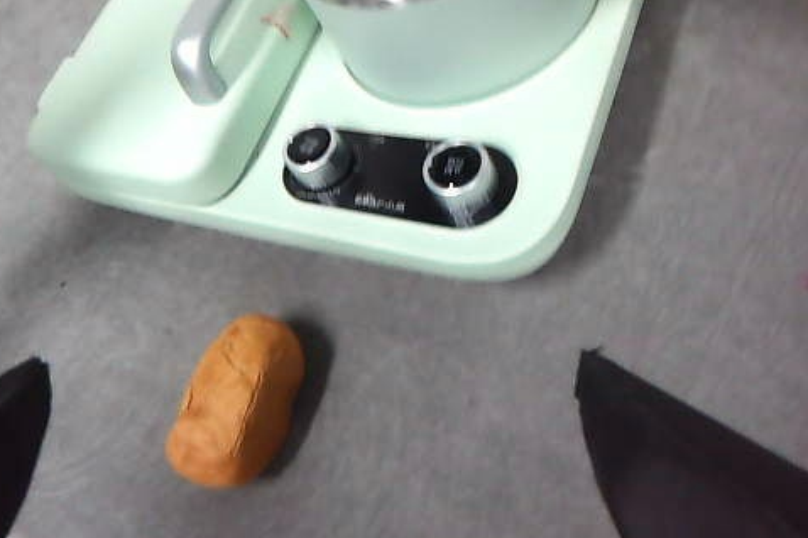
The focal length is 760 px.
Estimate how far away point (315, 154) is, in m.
0.41
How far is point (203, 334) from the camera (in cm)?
47.1
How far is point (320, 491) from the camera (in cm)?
38.8
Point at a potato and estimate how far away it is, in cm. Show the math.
Pixel: (234, 423)
Endpoints: (208, 486), (271, 318)
Size in pixels = sqrt((271 - 208)**2 + (486 - 318)**2) = 179 px
Real size ~ 8.9 cm
Depth = focal length * real size / size in pixels = 760 * 8.9 / 179 = 37.8 cm
